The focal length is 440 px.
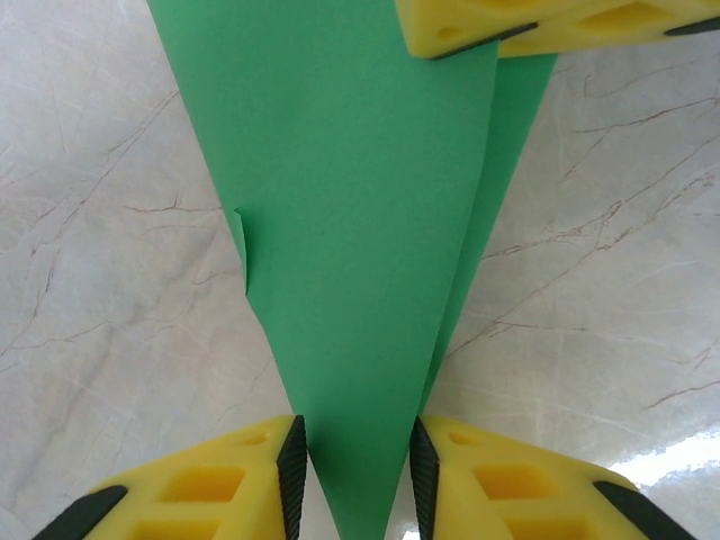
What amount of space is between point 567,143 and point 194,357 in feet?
0.350

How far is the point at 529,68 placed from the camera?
95 millimetres

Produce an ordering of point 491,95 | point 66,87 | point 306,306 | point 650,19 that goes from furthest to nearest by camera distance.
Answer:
1. point 66,87
2. point 306,306
3. point 491,95
4. point 650,19

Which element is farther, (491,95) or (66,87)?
(66,87)

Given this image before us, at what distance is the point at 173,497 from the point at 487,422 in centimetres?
6.8

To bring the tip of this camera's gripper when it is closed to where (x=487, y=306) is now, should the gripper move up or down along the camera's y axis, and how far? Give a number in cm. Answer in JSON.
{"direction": "up", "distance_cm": 2.7}

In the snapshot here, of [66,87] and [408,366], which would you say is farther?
[66,87]

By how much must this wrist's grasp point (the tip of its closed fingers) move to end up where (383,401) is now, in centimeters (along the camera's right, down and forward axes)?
(0.6, -0.6, 0.5)

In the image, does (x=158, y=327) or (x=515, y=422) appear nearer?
(x=515, y=422)

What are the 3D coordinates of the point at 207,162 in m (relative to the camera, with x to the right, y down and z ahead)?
(-0.039, -0.029, 0.119)

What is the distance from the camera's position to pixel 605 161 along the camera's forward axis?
9.6 cm

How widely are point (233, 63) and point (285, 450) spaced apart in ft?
0.307

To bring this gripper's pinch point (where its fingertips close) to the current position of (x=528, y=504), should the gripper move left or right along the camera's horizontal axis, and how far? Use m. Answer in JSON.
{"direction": "right", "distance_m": 0.023}

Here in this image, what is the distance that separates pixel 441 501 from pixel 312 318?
5.0 cm

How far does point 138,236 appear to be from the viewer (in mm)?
124

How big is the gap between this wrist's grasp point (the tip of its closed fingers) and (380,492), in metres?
0.017

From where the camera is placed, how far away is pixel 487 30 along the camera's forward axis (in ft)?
0.200

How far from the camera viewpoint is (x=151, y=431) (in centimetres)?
12.2

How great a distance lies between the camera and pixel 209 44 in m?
0.115

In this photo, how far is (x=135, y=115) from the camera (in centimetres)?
12.5

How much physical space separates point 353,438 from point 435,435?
2.7cm

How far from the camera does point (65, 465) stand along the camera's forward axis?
12.8 cm

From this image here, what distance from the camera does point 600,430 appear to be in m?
0.096

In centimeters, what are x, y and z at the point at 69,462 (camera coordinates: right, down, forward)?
(-8.3, 5.6, 12.8)

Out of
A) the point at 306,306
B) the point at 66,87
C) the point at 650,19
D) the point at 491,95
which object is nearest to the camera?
the point at 650,19

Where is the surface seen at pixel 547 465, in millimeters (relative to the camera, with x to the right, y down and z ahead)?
(30, 30, 68)
